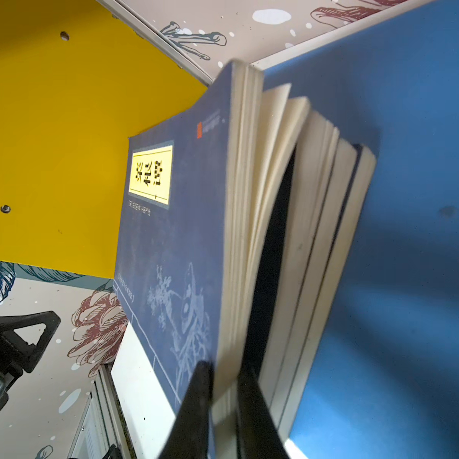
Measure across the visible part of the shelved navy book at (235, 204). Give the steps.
Actual span ~ 13.0 cm
Edges: (171, 406), (272, 89)
Span in the image = sqrt((272 - 171)**2 + (406 - 89)**2) = 333 px
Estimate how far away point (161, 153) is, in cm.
15.4
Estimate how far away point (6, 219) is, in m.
0.19
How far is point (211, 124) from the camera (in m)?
0.09
